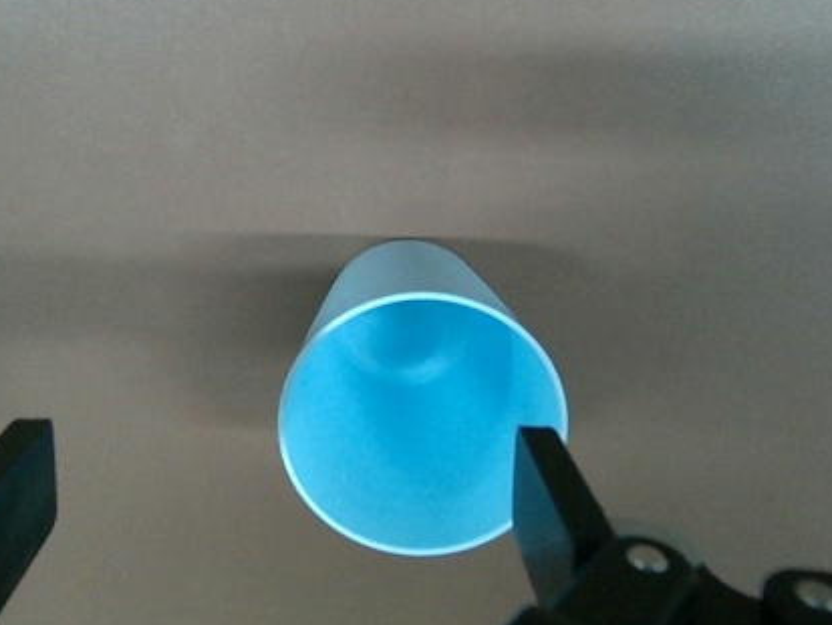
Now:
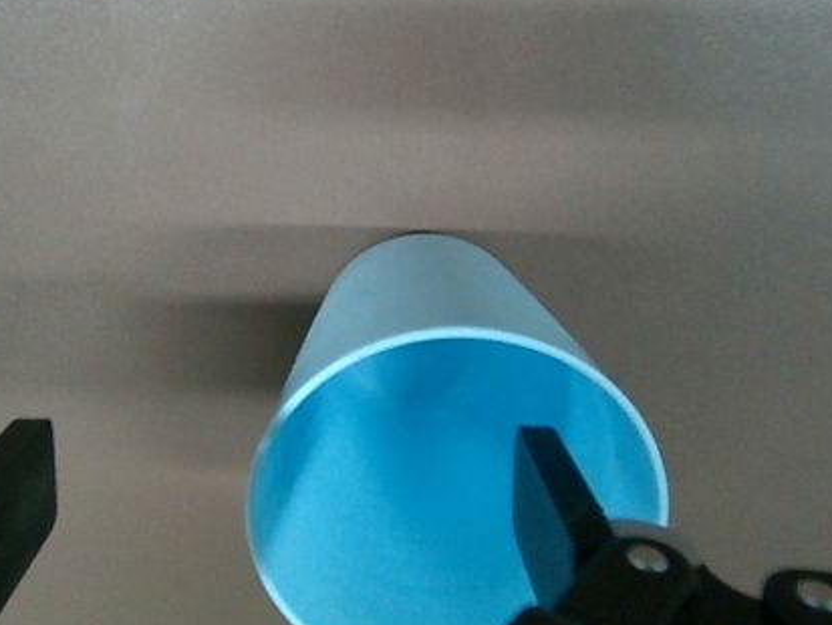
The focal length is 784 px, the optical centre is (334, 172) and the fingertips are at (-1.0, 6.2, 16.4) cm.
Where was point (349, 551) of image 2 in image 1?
[350, 467]
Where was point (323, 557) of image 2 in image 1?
[330, 468]
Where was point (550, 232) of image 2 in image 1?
[510, 240]
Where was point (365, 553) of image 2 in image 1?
[361, 470]
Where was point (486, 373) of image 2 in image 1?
[456, 350]
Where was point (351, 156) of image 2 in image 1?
[352, 179]
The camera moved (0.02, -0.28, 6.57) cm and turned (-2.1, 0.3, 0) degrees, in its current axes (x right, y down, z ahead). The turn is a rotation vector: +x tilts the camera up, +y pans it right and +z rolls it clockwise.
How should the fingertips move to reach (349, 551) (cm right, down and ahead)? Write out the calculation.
In image 1: (350, 467)
Lens distortion: small
Without the rotation = (350, 467) rotated by (2.1, -0.3, 0) degrees = (346, 435)
Disparity in y = 435 − 551 = -116 px
Pixels from centre = 435 − 172 = 263 px
Depth = (focal length × move down − pixels from centre × move ahead) ÷ disparity = (784 × (-0.28) − 263 × 6.57) ÷ (-116) = (-219.52 − 1727.91) ÷ (-116) = -1947.43 ÷ (-116) = 16.8 cm
Right of the camera = (x − centre x) × depth ÷ focal length = (349 − 334) × 16.8 ÷ 784 = 0.3 cm
Down from the camera = (y − centre y) × depth ÷ focal length = (551 − 172) × 16.8 ÷ 784 = 8.1 cm
From the fingertips = (right, down, depth) − fingertips = (0.3, 8.1, 16.8) − (-1.0, 6.2, 16.4) = (1.3, 1.9, 0.4) cm
Would the fingertips close on that exact spot? no
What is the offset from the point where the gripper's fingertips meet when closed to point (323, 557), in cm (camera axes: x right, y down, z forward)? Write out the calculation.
In image 1: (330, 468)
Lens distortion: small
Without the rotation = (330, 468) rotated by (2.1, -0.3, 0) degrees = (326, 436)
Disparity in y = 436 − 557 = -121 px
Pixels from centre = 436 − 172 = 264 px
Depth = (focal length × move down − pixels from centre × move ahead) ÷ disparity = (784 × (-0.28) − 264 × 6.57) ÷ (-121) = (-219.52 − 1734.48) ÷ (-121) = -1954 ÷ (-121) = 16.1 cm
Right of the camera = (x − centre x) × depth ÷ focal length = (323 − 334) × 16.1 ÷ 784 = -0.2 cm
Down from the camera = (y − centre y) × depth ÷ focal length = (557 − 172) × 16.1 ÷ 784 = 7.9 cm
From the fingertips = (right, down, depth) − fingertips = (-0.2, 7.9, 16.1) − (-1.0, 6.2, 16.4) = (0.8, 1.7, -0.3) cm
Would the fingertips close on that exact spot? maybe
